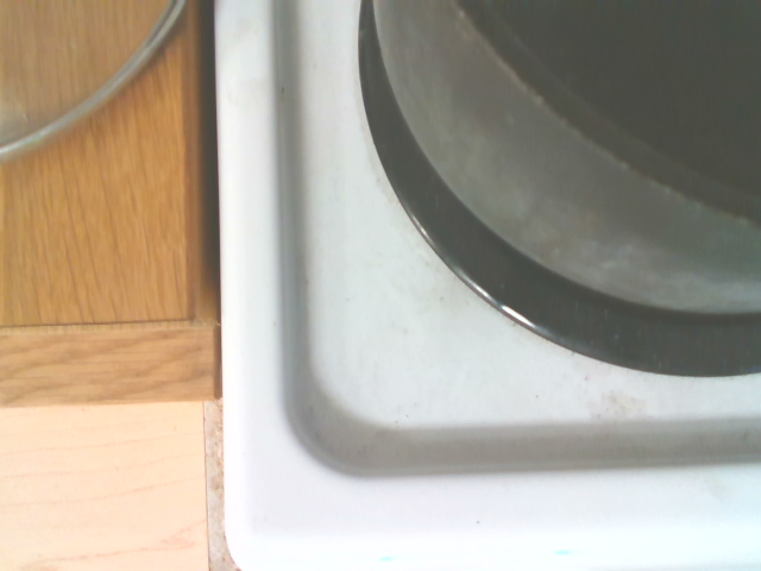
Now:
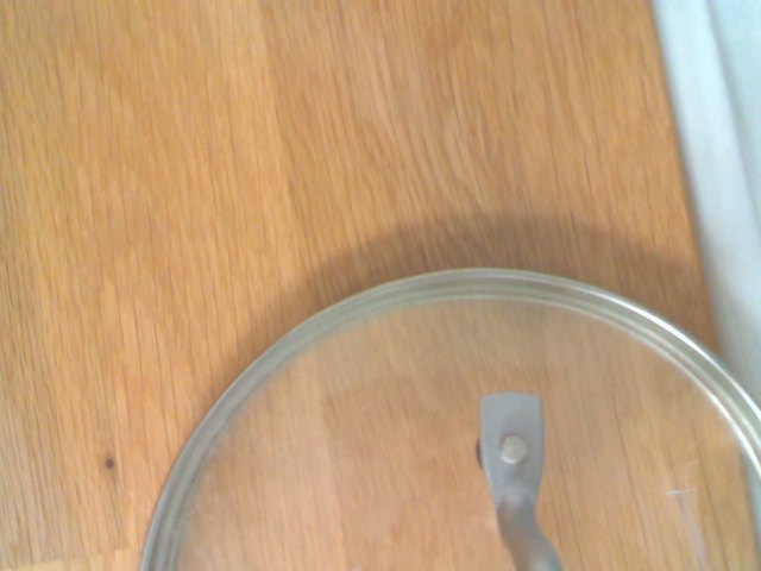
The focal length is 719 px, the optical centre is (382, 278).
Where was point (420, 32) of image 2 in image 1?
out of view
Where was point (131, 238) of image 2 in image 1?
out of view
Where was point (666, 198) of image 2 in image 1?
out of view
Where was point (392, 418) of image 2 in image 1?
out of view
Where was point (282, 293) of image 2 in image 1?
out of view
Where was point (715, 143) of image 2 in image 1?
out of view
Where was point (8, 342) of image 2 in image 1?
out of view
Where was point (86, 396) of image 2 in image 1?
out of view
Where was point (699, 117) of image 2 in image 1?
out of view
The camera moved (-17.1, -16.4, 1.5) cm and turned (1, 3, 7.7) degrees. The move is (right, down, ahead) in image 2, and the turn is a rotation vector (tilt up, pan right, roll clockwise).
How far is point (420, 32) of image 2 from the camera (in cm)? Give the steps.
Match in image 1: out of view, so can't triangulate
Depth by eye ~ 18.7 cm
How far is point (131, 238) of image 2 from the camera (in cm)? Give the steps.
Match in image 1: out of view, so can't triangulate
Depth by eye ~ 18.0 cm
